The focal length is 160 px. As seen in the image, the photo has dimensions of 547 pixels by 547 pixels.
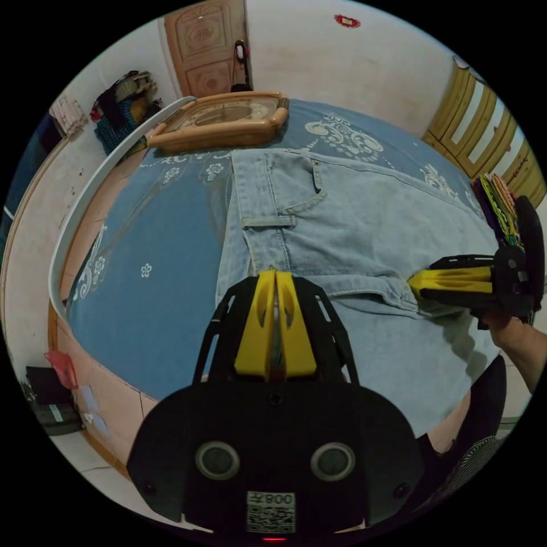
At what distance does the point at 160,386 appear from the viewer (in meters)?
0.191

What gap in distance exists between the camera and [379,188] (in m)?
0.282

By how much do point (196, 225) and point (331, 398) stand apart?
0.309 m

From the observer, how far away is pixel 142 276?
23.6cm

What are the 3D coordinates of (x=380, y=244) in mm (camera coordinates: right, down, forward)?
(187, -58, 245)

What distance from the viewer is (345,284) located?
0.696 ft

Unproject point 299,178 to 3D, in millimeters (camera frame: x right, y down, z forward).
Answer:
(46, -186, 264)

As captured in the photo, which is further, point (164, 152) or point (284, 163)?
point (164, 152)

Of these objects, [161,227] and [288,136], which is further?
[288,136]

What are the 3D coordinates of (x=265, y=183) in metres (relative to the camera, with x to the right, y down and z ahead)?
(-0.016, -0.159, 0.244)

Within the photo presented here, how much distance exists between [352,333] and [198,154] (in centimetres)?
54.5

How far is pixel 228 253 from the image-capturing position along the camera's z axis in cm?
24.3

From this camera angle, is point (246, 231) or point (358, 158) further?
point (358, 158)

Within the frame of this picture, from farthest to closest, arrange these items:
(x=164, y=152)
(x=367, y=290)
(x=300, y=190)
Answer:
1. (x=164, y=152)
2. (x=300, y=190)
3. (x=367, y=290)

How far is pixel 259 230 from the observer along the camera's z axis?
22.9cm

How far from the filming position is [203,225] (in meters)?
0.267

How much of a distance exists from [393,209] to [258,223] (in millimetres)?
296

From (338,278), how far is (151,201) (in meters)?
0.431

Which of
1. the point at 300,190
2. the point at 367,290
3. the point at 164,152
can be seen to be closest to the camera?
the point at 367,290

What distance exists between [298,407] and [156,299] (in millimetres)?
278

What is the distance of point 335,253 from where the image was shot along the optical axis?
0.224 m

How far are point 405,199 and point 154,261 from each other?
56.9 centimetres

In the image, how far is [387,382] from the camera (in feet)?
0.595
